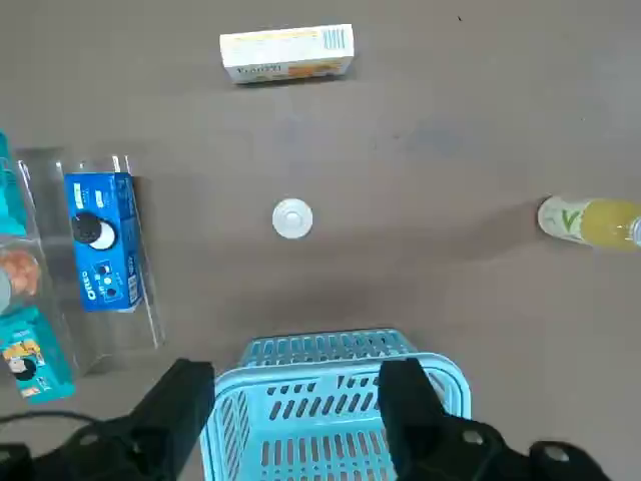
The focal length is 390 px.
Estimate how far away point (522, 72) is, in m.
0.57
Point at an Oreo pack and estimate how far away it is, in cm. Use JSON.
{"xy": [100, 241], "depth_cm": 48.3}
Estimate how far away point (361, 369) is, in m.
0.44
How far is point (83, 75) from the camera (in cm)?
52.5
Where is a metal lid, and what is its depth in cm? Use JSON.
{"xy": [290, 217], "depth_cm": 57.5}
